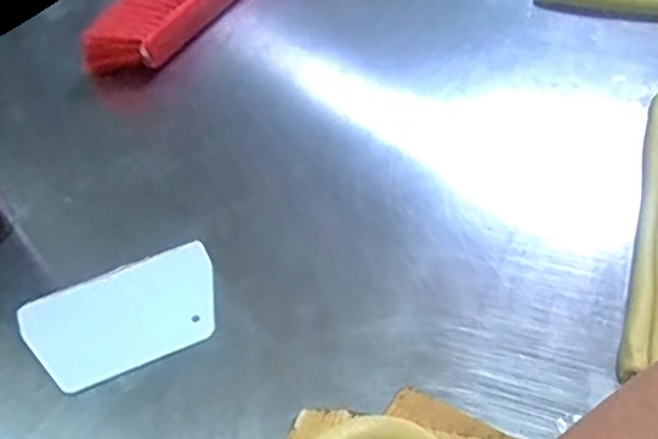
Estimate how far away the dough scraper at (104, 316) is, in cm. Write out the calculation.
Edge pixels: (24, 343), (213, 271)
True size: about 16.5 cm
Size in the image = sqrt((213 - 24)^2 + (343 - 271)^2) = 202 px
Focal length: about 680 px
Depth = focal length * true size / size in the image = 680 * 16.5 / 202 = 55.5 cm
